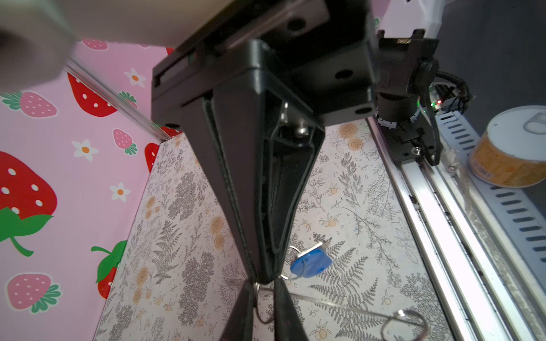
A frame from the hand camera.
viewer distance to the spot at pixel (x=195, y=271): 42 cm
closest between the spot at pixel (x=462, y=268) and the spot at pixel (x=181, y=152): The spot at pixel (x=462, y=268)
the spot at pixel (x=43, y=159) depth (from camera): 49 cm
